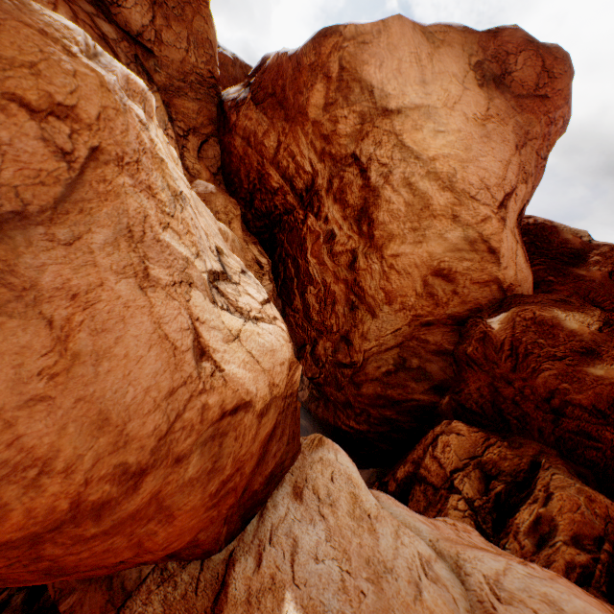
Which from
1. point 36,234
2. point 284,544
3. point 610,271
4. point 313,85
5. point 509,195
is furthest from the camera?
point 610,271

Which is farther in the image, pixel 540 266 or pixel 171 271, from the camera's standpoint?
pixel 540 266

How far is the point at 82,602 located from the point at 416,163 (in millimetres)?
18737

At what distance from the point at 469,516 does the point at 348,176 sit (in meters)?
14.4

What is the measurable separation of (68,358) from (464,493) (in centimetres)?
1160

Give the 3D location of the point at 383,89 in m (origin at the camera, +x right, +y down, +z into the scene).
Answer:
(3.40, -9.69, 13.69)

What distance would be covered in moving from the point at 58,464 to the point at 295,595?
4907 millimetres

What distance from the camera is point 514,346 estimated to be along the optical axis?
13359 mm

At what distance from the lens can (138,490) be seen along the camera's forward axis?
14.1ft

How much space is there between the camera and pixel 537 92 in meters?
16.5

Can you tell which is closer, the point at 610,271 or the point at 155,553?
the point at 155,553

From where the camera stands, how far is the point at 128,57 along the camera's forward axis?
13898 millimetres

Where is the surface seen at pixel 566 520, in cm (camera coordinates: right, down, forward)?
(748, 615, 885)

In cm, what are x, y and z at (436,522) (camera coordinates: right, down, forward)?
(334, 553, 788)

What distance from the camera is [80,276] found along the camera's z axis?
411cm

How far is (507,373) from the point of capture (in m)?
13.5

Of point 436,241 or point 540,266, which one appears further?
point 540,266

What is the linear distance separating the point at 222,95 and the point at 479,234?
1878 centimetres

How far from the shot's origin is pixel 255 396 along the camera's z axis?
636 centimetres

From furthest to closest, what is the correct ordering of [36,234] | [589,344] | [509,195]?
1. [509,195]
2. [589,344]
3. [36,234]

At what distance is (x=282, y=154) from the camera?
17406 mm

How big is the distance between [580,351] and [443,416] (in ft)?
22.2

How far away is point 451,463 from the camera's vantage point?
36.9 feet
